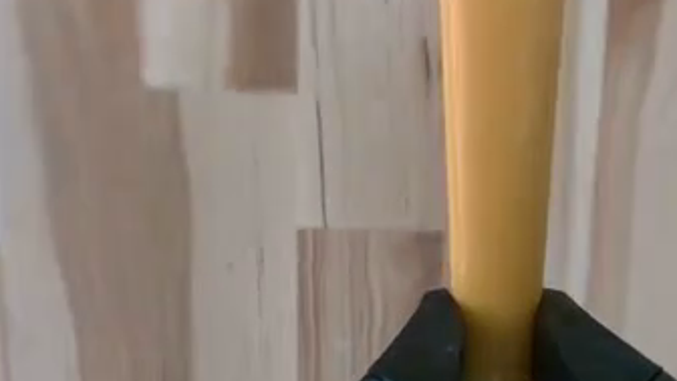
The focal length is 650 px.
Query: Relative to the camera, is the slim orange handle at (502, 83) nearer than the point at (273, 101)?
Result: Yep.
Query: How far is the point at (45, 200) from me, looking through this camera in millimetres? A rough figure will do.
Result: I'd say 212mm.
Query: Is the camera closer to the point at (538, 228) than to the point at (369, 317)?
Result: Yep.
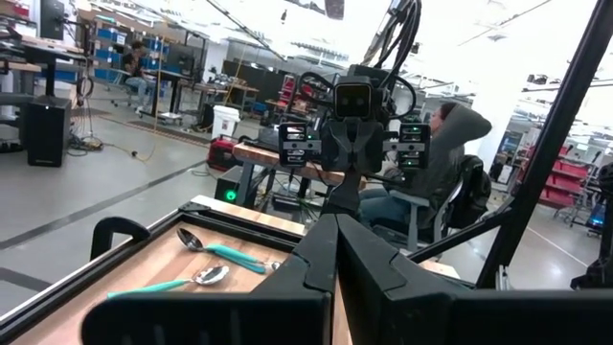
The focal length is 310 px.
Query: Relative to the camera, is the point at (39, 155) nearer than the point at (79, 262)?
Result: Nope.
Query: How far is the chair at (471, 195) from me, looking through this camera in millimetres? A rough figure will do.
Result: I'd say 1941mm.
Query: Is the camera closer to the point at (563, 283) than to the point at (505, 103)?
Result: Yep.
